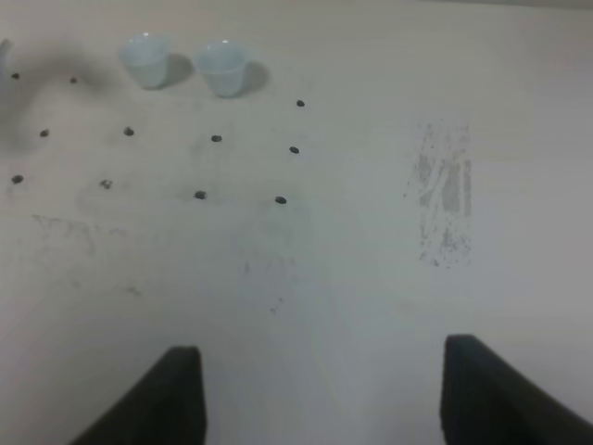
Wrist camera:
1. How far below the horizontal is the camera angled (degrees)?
About 50 degrees.
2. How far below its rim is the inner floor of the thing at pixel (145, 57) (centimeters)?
About 4 centimeters.
